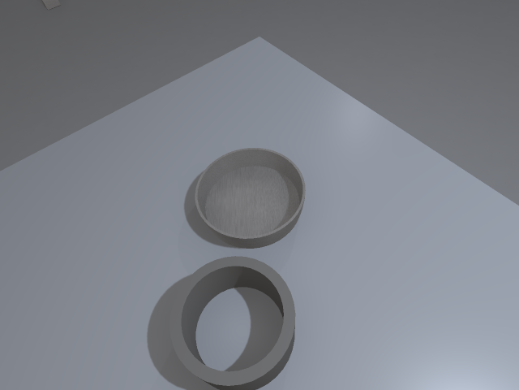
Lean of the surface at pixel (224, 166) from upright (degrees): 7°
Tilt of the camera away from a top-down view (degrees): 35°
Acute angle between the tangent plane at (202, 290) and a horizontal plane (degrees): 90°
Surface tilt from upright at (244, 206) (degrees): 90°
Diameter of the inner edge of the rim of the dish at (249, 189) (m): 0.105 m
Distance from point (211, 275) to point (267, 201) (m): 0.114 m
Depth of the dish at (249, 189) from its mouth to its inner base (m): 0.025 m
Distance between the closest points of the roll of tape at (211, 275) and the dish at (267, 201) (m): 0.027 m
